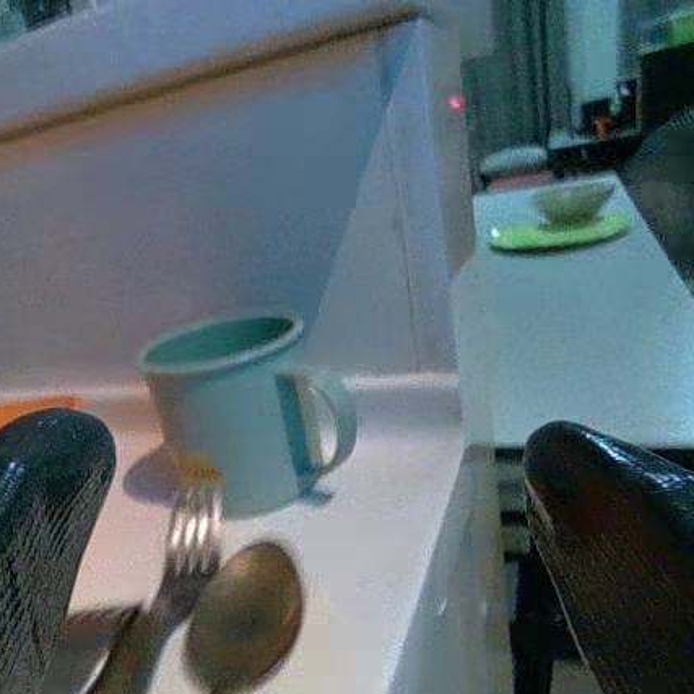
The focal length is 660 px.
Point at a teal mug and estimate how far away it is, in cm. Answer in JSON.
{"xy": [239, 405], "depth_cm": 29.3}
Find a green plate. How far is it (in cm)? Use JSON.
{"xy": [559, 233], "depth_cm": 101.3}
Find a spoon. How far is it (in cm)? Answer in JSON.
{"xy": [239, 624], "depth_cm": 24.1}
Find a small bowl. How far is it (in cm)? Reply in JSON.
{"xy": [576, 199], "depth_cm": 108.0}
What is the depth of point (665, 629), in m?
0.069
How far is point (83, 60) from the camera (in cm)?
31.5
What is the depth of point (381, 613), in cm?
23.9
